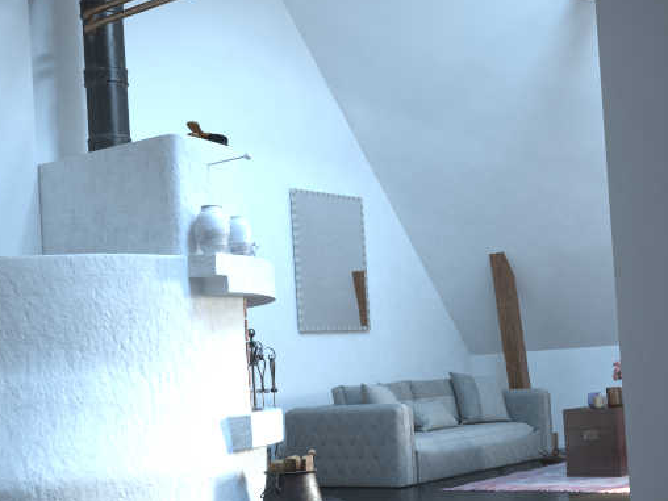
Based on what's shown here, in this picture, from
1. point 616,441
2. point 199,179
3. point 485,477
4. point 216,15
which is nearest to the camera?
point 199,179

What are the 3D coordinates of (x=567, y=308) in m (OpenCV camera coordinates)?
(2.16, 0.54, 10.74)

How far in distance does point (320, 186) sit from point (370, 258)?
891 mm

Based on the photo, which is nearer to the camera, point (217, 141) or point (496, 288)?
point (217, 141)

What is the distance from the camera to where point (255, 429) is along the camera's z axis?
22.5ft

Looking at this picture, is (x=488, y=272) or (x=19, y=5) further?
(x=488, y=272)

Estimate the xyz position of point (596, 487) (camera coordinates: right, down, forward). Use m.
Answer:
(1.73, 1.55, 7.54)

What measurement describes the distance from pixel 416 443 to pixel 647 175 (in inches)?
227

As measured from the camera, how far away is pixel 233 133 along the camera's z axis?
9297mm

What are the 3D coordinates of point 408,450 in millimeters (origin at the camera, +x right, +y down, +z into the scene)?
(544, 1462, 8443)

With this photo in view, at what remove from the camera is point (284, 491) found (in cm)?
669

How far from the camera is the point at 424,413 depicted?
9.42m

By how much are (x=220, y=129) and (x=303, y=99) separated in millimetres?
1118

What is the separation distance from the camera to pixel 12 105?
24.3ft

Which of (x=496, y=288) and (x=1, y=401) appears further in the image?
(x=496, y=288)

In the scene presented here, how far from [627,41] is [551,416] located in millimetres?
8269

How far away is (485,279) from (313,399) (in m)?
2.26

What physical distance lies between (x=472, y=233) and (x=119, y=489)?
5.44m

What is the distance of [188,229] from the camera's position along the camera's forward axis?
6.82 m

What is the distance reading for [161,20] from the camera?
8811mm

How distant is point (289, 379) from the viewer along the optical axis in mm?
9482

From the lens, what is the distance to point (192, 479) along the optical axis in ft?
21.1

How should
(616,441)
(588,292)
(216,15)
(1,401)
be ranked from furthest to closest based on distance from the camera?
(588,292) > (216,15) > (616,441) > (1,401)
